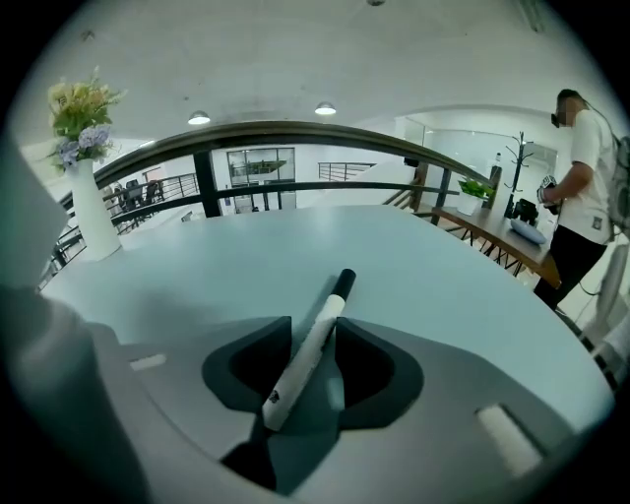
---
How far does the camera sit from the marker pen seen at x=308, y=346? 0.094 m
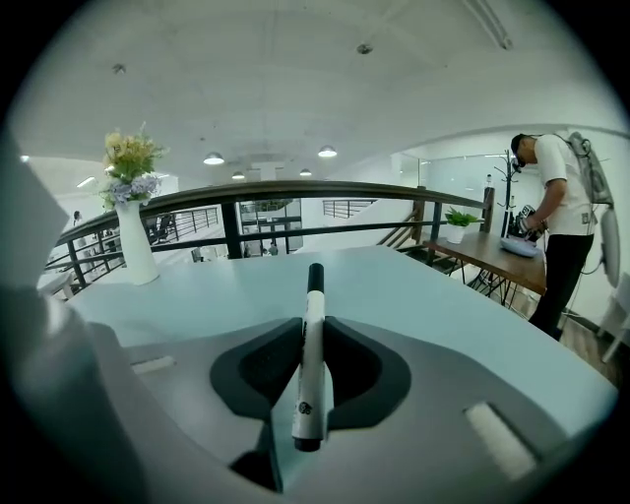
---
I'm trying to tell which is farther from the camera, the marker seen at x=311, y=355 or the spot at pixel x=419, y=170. the spot at pixel x=419, y=170
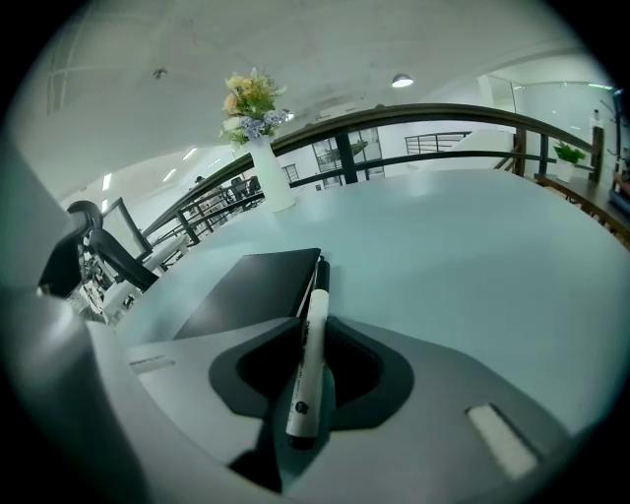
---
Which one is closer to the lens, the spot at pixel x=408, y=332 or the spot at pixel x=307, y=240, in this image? the spot at pixel x=408, y=332
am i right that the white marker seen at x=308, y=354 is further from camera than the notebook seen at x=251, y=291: nope
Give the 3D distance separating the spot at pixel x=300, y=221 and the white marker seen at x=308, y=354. 0.282 m
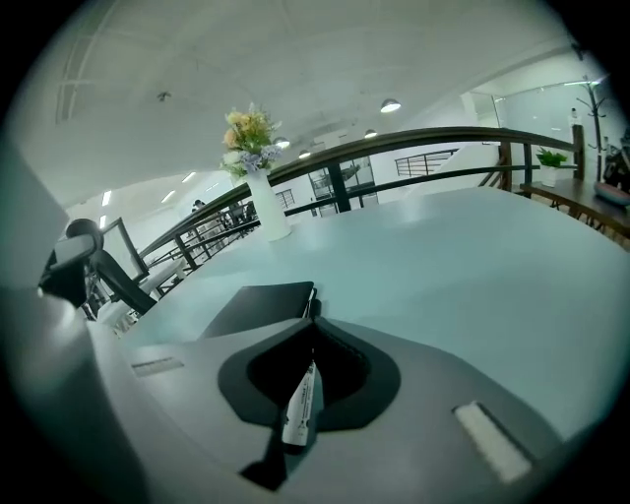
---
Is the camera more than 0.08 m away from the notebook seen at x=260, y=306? yep
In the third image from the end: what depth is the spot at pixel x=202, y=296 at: 0.270 m
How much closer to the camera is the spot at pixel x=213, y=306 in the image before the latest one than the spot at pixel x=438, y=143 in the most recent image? 0.364 m
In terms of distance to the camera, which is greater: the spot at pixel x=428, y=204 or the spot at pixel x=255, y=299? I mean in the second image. the spot at pixel x=428, y=204
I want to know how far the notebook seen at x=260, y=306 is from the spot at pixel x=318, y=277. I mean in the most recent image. 0.102 m
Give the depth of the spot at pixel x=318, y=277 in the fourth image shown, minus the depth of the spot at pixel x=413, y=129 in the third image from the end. -1.969 m
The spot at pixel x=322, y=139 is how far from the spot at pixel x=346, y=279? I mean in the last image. 6.261 m
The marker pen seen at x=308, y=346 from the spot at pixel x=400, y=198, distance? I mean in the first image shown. 3.147 m
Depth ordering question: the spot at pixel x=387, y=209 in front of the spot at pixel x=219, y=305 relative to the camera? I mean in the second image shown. nope
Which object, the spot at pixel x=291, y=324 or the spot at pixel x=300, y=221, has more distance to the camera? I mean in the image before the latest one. the spot at pixel x=300, y=221
